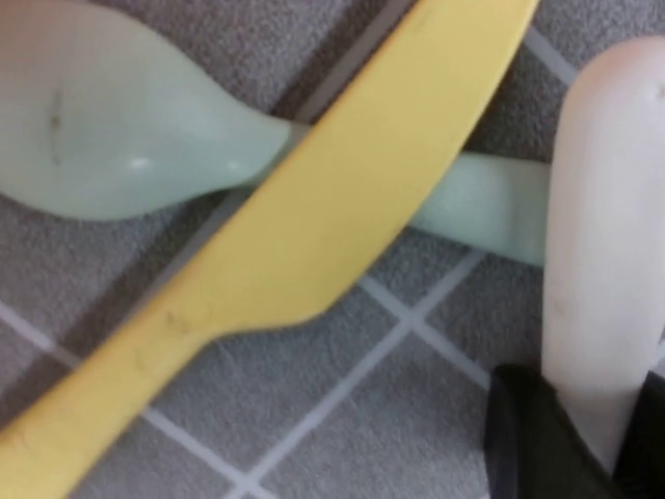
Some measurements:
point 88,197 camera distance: 9.5 centimetres
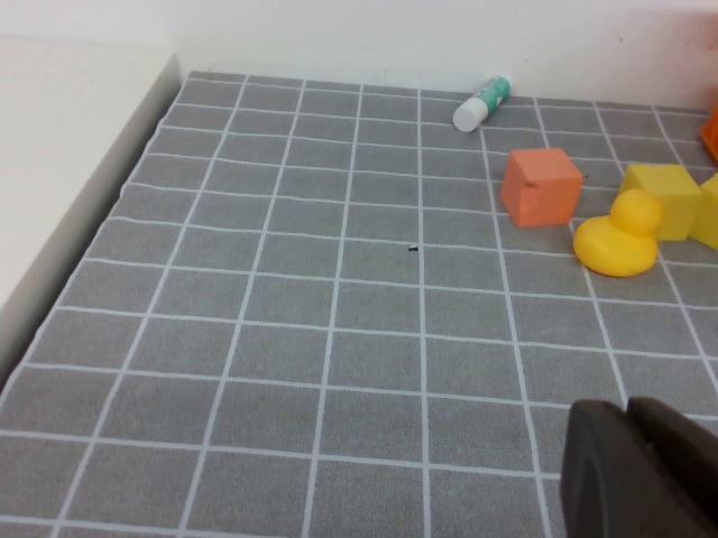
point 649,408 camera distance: 10.6 centimetres
